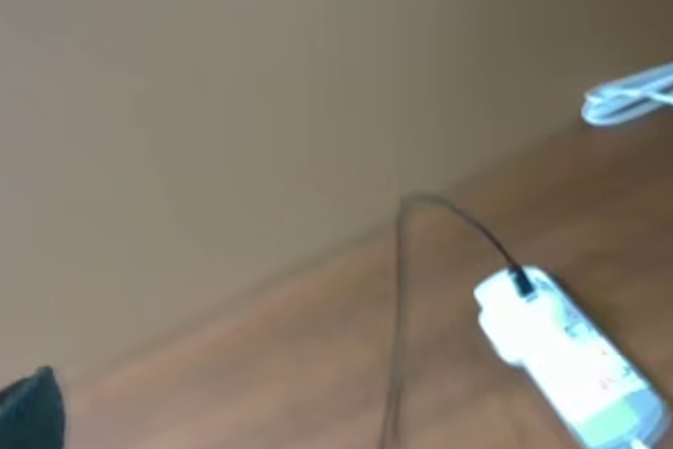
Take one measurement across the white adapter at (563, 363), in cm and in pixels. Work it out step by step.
Physical size ~ 6.6 cm
Opposite edges: (539, 386), (599, 333)
Size in pixels = sqrt((599 - 539)**2 + (386 - 333)**2) = 80 px
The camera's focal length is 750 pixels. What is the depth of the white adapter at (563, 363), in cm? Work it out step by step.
Depth = focal length * physical size / size in pixels = 750 * 6.6 / 80 = 61.9 cm
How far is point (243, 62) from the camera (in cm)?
74.8
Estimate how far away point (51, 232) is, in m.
0.77
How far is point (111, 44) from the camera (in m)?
0.70
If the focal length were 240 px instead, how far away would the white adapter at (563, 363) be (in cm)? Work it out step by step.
Depth = focal length * physical size / size in pixels = 240 * 6.6 / 80 = 19.8 cm
